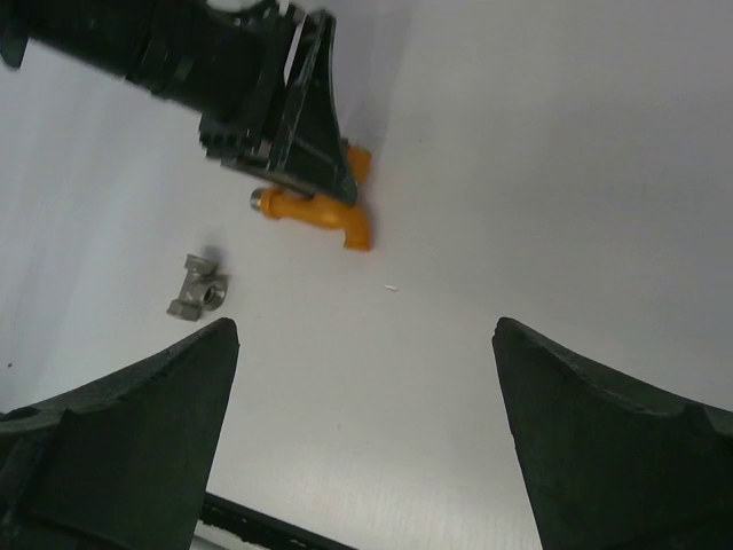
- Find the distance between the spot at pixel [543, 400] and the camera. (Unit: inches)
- I'd estimate 4.2 inches.
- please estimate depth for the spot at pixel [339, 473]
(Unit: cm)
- 31.2 centimeters or so.
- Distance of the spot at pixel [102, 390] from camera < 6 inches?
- yes
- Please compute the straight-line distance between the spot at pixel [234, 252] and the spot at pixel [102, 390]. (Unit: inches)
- approx 12.2 inches
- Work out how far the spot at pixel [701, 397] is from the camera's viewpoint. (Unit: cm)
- Around 24.3 centimeters.
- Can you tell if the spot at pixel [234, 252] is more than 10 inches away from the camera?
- yes
